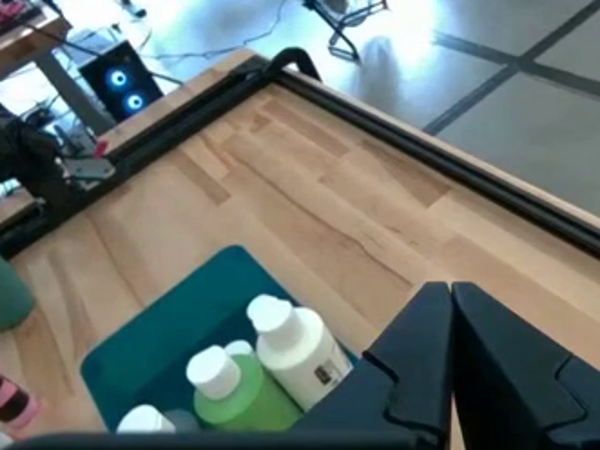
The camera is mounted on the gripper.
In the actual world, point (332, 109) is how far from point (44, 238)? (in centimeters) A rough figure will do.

About 45 centimeters

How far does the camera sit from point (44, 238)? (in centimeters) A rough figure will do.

About 92 centimeters

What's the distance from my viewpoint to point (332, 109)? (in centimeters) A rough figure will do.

About 85 centimeters

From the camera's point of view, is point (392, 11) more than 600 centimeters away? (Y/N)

N

